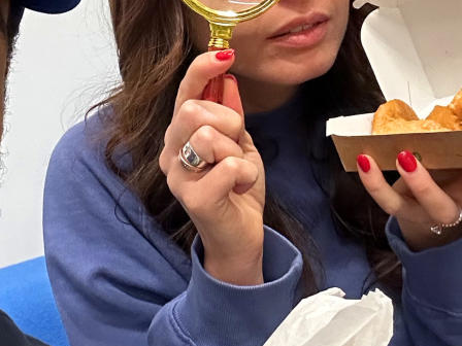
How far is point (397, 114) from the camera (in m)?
1.369
